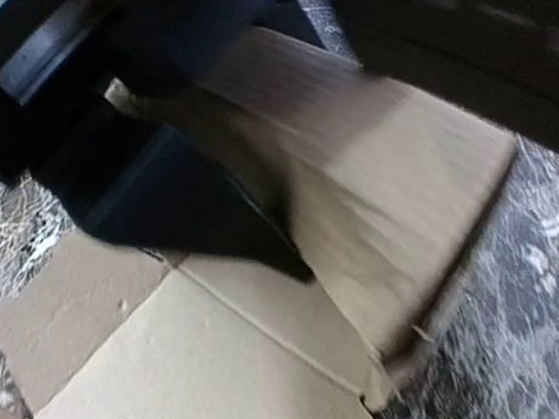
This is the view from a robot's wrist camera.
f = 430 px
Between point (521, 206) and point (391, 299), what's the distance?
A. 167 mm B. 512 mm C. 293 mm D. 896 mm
A. 167 mm
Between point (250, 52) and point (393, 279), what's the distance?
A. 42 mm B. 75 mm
B. 75 mm
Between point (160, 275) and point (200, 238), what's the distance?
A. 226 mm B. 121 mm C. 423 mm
B. 121 mm
